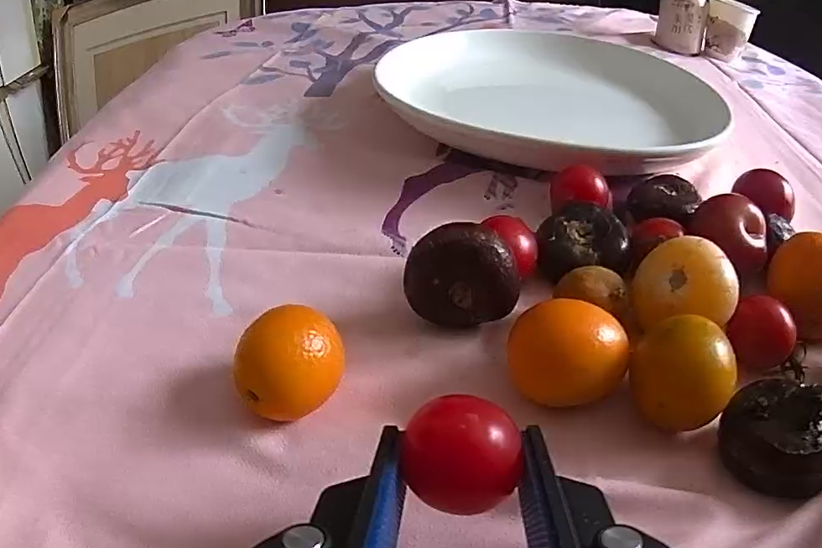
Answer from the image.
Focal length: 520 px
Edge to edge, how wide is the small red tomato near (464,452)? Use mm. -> 25
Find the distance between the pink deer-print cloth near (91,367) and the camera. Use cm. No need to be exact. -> 16
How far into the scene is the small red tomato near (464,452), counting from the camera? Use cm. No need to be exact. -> 10
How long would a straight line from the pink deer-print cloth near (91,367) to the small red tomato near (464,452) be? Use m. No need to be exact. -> 0.16
